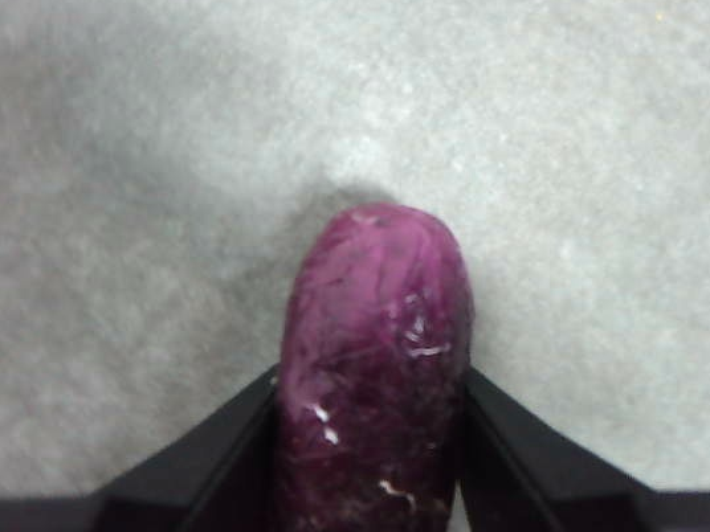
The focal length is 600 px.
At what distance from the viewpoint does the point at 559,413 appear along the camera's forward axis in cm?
14.0

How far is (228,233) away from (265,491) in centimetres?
6.6

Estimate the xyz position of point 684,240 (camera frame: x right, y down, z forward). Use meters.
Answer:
(0.079, -0.006, 0.143)

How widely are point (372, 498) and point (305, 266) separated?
0.042m

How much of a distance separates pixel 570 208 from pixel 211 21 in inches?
3.99

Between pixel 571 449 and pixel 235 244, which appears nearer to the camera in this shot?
pixel 571 449

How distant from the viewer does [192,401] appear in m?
0.143

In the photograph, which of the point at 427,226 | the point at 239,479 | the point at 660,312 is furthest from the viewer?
the point at 660,312

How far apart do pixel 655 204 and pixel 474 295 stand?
0.049m

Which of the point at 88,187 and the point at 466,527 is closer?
the point at 466,527

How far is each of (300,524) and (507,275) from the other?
75 millimetres

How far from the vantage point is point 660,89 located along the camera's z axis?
14.8cm

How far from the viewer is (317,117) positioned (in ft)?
0.491

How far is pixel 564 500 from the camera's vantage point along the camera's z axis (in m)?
0.071

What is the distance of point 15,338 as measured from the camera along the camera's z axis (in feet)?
0.479

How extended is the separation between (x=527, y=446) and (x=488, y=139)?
8.2 cm

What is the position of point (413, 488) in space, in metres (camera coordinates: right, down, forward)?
(0.010, 0.036, 0.098)

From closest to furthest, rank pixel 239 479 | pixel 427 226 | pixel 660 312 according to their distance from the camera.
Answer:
pixel 239 479, pixel 427 226, pixel 660 312

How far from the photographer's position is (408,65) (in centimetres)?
15.1

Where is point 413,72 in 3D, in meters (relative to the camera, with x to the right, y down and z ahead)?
(0.015, -0.049, 0.150)

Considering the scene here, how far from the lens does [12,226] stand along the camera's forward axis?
149 mm

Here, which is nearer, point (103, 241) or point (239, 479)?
point (239, 479)

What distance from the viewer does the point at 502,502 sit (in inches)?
3.41
